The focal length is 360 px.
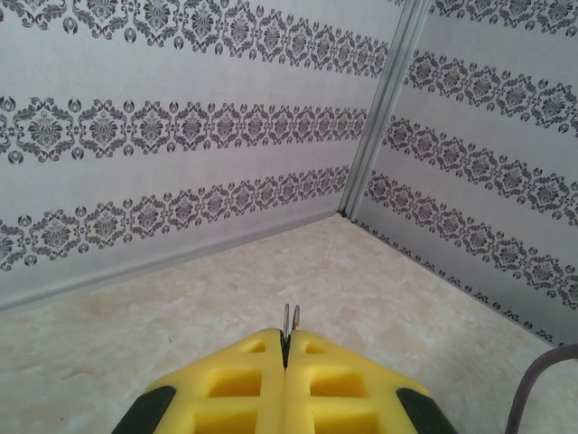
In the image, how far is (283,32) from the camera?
20.97 inches

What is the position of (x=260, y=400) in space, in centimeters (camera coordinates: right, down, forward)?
(-0.4, 3.1, 6.1)

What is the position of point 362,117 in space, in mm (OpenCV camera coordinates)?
(176, -225, 785)

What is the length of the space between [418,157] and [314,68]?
1.012 ft

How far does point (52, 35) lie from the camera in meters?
0.345

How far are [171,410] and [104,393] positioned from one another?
0.365 metres

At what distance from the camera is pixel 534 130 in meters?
0.608

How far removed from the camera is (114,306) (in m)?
0.452

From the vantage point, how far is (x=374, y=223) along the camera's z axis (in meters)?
0.871

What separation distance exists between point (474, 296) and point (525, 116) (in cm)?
35.9

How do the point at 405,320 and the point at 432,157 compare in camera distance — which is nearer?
the point at 405,320

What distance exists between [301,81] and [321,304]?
37.2cm

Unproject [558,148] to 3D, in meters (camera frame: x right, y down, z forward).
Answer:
(0.462, -0.119, 0.589)

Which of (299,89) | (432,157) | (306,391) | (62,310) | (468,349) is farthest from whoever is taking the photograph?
(432,157)

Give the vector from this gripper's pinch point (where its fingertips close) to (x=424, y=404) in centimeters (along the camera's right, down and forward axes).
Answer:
(2.3, -0.3, -3.4)

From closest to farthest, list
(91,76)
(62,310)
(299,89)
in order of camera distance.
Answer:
(91,76)
(62,310)
(299,89)

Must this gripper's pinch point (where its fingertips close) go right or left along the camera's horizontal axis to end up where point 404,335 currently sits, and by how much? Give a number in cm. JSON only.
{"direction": "right", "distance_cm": 17.8}

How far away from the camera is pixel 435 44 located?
0.691m

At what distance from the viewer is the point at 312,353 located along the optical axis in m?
0.078

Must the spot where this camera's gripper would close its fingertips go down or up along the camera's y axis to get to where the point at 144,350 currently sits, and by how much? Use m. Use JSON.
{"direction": "down", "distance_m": 0.115}

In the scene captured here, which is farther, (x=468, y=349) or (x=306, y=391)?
(x=468, y=349)

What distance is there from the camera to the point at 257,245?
648mm

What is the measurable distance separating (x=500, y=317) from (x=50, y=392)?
2.177ft

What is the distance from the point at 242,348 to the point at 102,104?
0.415 metres

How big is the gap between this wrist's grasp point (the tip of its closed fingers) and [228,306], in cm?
42.1

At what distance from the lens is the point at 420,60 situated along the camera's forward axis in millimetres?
718

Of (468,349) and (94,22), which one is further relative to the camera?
(468,349)
